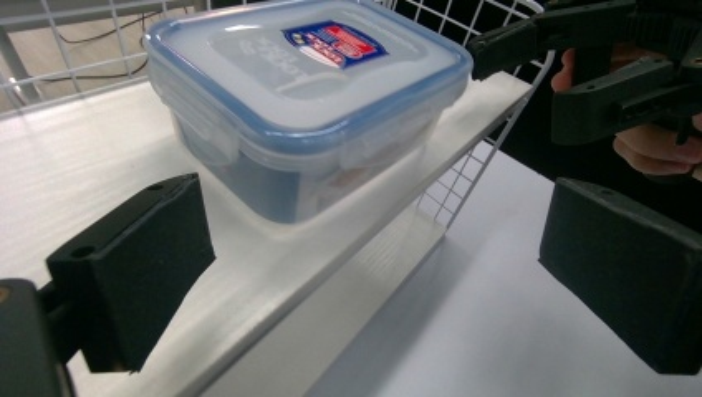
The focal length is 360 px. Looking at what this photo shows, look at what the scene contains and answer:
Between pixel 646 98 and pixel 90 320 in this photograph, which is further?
pixel 646 98

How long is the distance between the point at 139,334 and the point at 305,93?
0.293 feet

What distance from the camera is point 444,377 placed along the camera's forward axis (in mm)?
317

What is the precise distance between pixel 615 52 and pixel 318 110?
199 mm

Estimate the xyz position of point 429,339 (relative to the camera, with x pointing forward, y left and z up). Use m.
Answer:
(0.339, -0.074, -0.134)

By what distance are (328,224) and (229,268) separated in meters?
0.043

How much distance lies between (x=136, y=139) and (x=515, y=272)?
1.309 ft

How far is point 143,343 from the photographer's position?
6.3cm

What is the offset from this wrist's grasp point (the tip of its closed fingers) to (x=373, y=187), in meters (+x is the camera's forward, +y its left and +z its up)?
(0.058, -0.001, 0.007)

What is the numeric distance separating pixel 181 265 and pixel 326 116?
0.065m

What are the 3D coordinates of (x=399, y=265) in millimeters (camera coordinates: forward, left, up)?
(372, -50, -69)

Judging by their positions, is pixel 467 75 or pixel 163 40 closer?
pixel 163 40

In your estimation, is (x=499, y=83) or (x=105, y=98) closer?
(x=105, y=98)

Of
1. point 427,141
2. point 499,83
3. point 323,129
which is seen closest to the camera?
point 323,129

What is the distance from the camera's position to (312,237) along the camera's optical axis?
0.471ft

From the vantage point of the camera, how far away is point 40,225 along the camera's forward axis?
0.436 ft

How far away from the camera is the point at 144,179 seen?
0.507 ft

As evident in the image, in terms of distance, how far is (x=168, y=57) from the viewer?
128 mm

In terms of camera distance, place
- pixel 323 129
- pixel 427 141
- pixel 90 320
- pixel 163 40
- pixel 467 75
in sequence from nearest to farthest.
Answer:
pixel 90 320 → pixel 323 129 → pixel 163 40 → pixel 467 75 → pixel 427 141

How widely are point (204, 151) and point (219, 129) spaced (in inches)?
1.36

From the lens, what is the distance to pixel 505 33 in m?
0.208

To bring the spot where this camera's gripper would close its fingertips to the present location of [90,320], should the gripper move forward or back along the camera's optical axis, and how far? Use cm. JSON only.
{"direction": "back", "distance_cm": 5.6}

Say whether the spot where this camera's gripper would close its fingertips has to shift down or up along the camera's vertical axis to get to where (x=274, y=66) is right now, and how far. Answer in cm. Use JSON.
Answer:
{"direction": "up", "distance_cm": 5.1}

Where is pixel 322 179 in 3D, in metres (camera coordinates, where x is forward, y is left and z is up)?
(0.130, 0.010, 0.007)

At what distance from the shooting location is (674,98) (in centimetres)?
14.7

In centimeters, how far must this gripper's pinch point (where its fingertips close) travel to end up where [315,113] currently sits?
3.7

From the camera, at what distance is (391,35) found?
17.2cm
